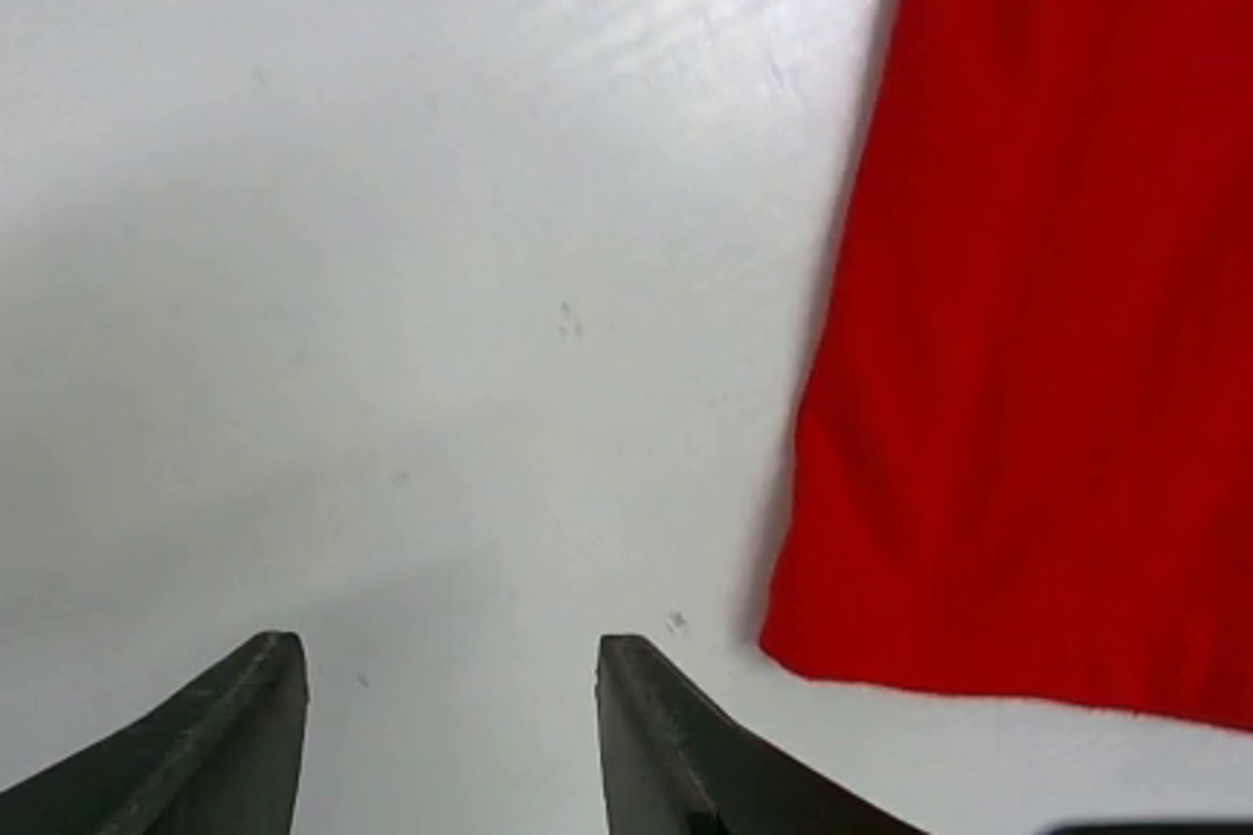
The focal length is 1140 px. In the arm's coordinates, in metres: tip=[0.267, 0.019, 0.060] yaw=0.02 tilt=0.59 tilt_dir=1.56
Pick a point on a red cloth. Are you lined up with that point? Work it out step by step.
Red cloth: at (1106, 430)
Spot straight below the gripper: (453, 527)
Offset right in the image: about 0.116 m
Offset up in the image: about 0.018 m
Image right, in the arm's axes = (cos(yaw), sin(yaw)) = (cos(0.02), sin(0.02)) = (1.000, 0.020)
Image up, in the arm's axes = (-sin(yaw), cos(yaw)) = (-0.020, 1.000)
Move = offset right * image right + offset up * image up = 0.116 * (1.000, 0.020) + 0.018 * (-0.020, 1.000) = (0.116, 0.020) m
New position = tip + move = (0.267, 0.019) + (0.116, 0.020) = (0.383, 0.039) m
Length of the move = sqrt(0.116^2 + 0.020^2) = 0.118 m
Lined up (within 0.02 m)? 0.118 >= 0.02, so no
